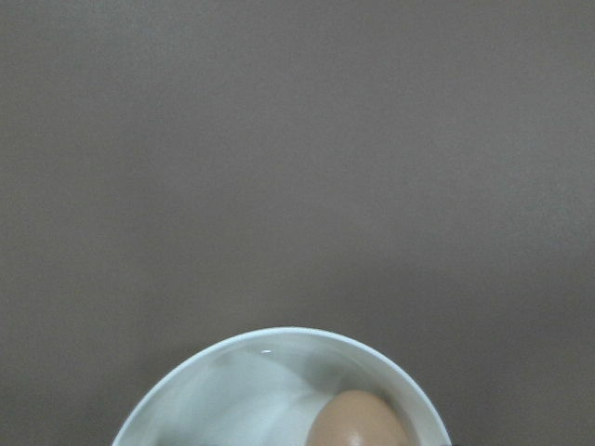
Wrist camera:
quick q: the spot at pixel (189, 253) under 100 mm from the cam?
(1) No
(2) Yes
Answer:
1
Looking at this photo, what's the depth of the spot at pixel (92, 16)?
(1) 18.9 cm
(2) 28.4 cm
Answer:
1
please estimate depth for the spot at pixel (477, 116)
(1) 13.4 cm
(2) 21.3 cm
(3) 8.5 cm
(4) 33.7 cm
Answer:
2
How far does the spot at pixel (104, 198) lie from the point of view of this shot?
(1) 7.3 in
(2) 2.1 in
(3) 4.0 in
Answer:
1
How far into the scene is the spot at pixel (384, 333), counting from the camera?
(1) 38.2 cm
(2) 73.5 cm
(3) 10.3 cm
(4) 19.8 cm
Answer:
4
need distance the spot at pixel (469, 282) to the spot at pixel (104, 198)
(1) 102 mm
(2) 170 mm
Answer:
2
